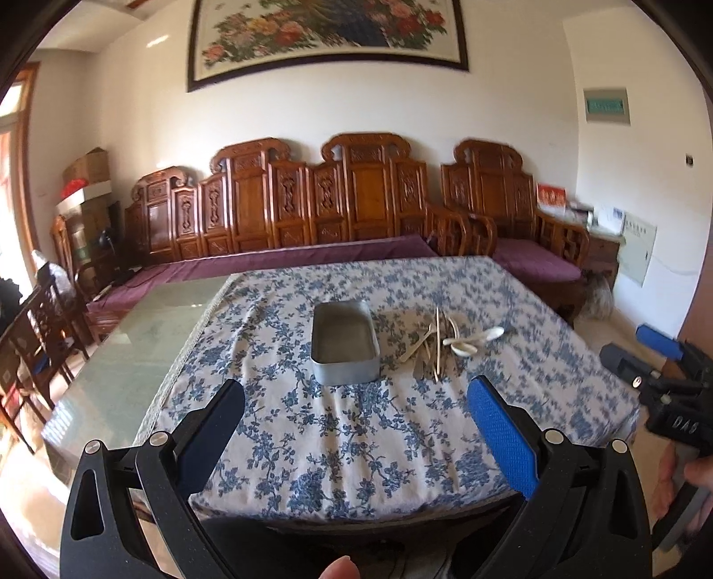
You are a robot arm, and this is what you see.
the spot at pixel (311, 420) z distance from camera = 0.41 m
the spot at pixel (220, 332) z distance from camera = 0.63 m
the spot at pixel (257, 114) z distance from camera = 1.30 m
the spot at pixel (325, 311) z distance from camera = 0.63 m
the spot at pixel (244, 252) z distance from camera = 1.55 m
the spot at pixel (371, 215) z distance from camera = 1.54 m
depth reading for the spot at pixel (194, 247) = 1.53 m
